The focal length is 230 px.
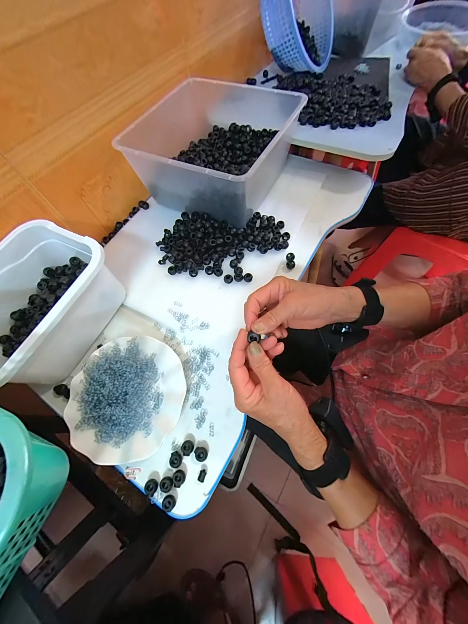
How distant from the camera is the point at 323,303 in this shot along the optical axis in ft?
0.922

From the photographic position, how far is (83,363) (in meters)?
0.403

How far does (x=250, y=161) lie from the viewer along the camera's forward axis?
0.548 m

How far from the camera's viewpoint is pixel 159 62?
0.489m

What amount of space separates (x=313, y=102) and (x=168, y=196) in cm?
46.7

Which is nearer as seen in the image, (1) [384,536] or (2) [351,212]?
(1) [384,536]

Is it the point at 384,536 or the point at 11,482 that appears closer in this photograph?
the point at 11,482

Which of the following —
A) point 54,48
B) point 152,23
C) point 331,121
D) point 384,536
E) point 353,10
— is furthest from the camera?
point 353,10

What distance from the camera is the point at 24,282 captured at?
0.419 m

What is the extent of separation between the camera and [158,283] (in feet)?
1.508

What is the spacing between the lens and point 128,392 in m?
0.358

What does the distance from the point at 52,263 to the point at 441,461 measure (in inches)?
24.93

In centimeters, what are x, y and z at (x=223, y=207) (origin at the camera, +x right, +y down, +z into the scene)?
(-2.1, -21.2, 46.0)

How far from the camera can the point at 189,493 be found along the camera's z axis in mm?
312

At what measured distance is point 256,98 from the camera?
1.757ft

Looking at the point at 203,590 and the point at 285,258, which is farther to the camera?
the point at 203,590

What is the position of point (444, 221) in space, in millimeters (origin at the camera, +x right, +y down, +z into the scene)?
(575, -248, 622)

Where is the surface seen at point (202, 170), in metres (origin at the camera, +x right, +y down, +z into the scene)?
(-0.054, -0.241, 0.387)

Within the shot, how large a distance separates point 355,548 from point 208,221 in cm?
54.4

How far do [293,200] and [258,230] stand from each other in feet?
0.510

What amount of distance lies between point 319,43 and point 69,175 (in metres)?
0.901

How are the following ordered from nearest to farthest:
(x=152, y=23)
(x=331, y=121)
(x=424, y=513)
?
(x=424, y=513)
(x=152, y=23)
(x=331, y=121)

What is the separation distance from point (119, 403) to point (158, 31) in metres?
0.712
